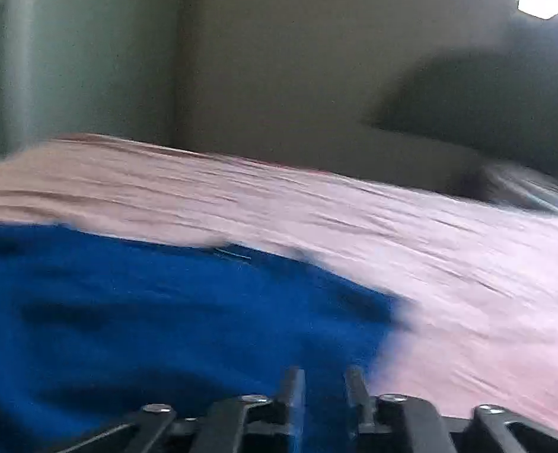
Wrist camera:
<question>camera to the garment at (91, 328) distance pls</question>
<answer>Depth: 27.0 centimetres.</answer>
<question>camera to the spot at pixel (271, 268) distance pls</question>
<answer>Depth: 37.1 centimetres.</answer>
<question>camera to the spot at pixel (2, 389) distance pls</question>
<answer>Depth: 20.4 centimetres.</answer>
